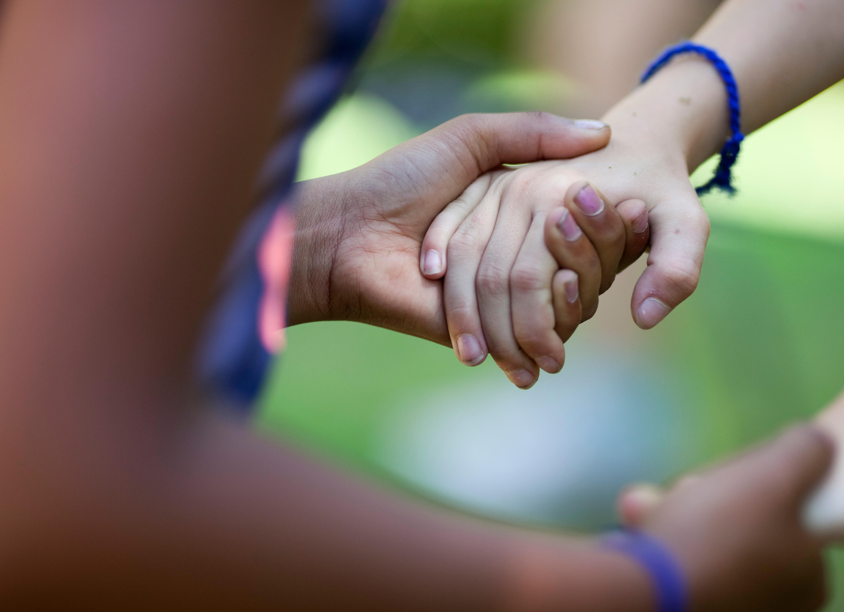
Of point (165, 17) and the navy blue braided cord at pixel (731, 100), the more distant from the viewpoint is the navy blue braided cord at pixel (731, 100).
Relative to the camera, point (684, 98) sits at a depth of 0.28 meters.
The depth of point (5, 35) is 0.14 meters.
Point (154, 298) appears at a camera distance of 0.14 meters.
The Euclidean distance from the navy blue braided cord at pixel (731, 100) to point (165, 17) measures 0.21 meters.
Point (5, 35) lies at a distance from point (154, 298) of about 0.05 meters.
